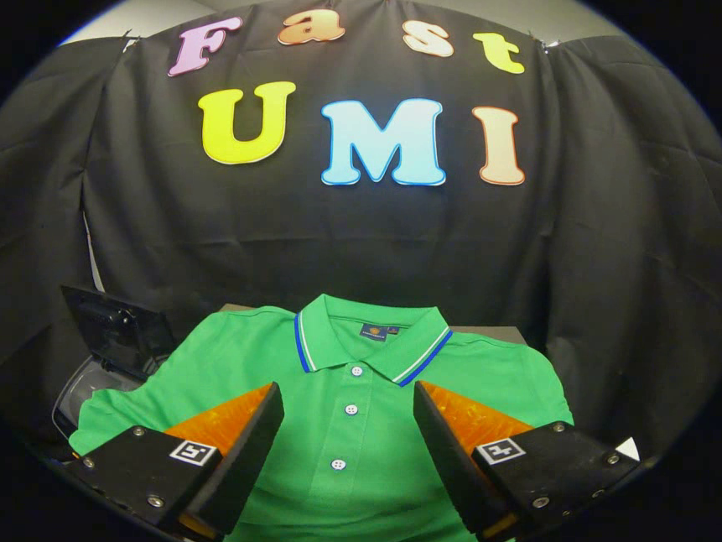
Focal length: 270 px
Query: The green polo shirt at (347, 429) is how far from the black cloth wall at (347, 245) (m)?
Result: About 0.699 m apart.
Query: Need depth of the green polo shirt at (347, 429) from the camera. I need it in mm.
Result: Roughly 161 mm.
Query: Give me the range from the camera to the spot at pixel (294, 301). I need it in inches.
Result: 34.7 in.
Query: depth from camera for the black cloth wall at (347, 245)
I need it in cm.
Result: The depth is 82.5 cm.
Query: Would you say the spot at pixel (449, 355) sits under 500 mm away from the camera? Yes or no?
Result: Yes
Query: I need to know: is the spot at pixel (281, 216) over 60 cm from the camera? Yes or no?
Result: Yes
